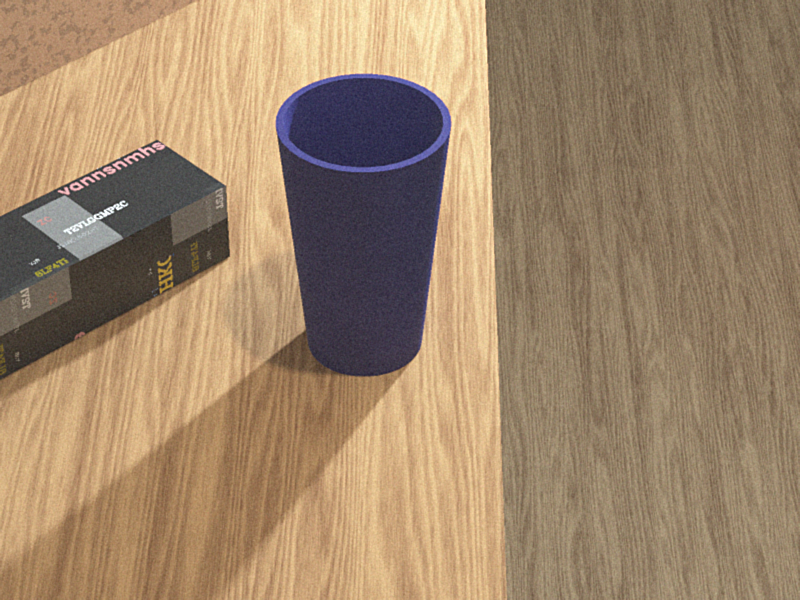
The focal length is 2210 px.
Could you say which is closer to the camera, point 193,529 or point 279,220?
point 193,529

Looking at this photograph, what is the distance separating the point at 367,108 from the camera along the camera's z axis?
0.85 metres

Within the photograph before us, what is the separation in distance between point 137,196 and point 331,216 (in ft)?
0.38

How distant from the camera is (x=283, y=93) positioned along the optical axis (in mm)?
1021

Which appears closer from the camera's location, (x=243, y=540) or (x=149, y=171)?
(x=243, y=540)

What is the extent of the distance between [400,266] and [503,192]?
173.7 centimetres

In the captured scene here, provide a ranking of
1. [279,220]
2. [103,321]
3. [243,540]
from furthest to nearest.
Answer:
[279,220]
[103,321]
[243,540]

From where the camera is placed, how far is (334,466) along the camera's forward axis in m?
0.82

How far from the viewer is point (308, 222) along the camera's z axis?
0.82m

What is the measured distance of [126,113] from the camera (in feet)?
3.31

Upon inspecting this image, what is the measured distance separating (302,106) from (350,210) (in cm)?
5.3

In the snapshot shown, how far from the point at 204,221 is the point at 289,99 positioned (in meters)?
0.09

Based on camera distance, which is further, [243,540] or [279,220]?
[279,220]

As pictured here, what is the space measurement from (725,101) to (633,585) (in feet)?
2.75

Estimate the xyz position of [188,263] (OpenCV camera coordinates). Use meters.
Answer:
(-0.087, -0.015, 0.907)

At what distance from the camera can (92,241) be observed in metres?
0.87

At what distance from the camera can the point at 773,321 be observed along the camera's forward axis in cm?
237.6

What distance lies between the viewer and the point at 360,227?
2.658 ft

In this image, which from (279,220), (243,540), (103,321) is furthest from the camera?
(279,220)

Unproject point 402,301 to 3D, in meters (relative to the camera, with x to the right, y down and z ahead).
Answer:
(0.001, 0.001, 0.842)

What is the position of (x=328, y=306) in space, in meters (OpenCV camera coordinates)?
(-0.027, 0.002, 0.843)

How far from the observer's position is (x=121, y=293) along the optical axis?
887mm

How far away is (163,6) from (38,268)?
0.826 ft
